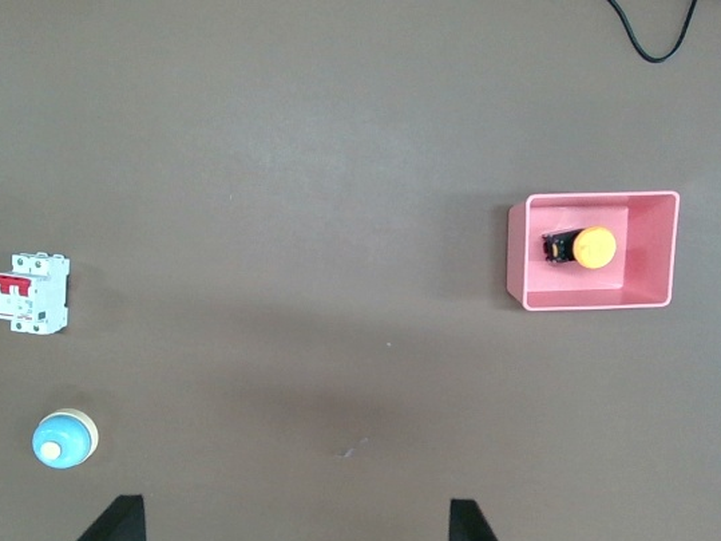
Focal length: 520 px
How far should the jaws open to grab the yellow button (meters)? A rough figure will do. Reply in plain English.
That'd be about 0.04 m.
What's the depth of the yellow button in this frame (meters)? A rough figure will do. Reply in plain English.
Somewhere near 0.47 m.
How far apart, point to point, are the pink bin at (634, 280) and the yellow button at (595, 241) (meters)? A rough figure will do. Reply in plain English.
Looks like 0.11 m.
